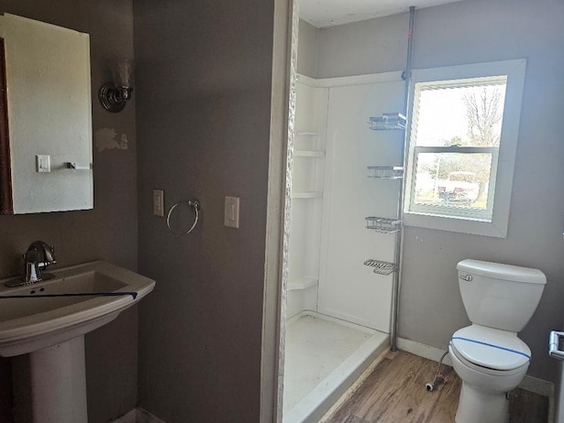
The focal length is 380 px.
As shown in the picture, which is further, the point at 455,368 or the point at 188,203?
the point at 455,368

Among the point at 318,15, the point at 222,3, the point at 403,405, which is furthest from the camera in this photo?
the point at 318,15

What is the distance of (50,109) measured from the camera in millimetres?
1431

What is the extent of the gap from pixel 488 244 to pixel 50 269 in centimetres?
235

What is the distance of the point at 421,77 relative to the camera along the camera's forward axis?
2.46 m

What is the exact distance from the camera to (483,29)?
2259 mm

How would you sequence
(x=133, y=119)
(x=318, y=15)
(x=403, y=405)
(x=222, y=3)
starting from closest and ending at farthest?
(x=222, y=3), (x=133, y=119), (x=403, y=405), (x=318, y=15)

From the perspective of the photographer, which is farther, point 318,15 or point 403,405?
point 318,15

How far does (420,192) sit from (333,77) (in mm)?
1049

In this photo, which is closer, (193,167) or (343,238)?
(193,167)

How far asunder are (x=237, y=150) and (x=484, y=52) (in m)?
1.77

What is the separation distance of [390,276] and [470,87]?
1.35 metres

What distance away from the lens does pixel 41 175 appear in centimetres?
143

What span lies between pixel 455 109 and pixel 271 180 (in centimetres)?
172

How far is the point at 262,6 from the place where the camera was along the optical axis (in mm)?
1291

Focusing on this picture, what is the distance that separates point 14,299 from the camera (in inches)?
50.5

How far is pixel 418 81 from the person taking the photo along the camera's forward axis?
247 centimetres

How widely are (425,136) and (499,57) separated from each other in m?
0.61

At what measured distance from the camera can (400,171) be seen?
8.39 ft

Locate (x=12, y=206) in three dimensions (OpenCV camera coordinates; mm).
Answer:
(-974, -18, 1368)

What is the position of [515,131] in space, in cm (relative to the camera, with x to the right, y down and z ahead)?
(134, -46, 220)

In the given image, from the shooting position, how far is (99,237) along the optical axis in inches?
65.7

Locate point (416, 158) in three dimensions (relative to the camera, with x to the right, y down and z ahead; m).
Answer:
(0.92, -0.36, 2.62)
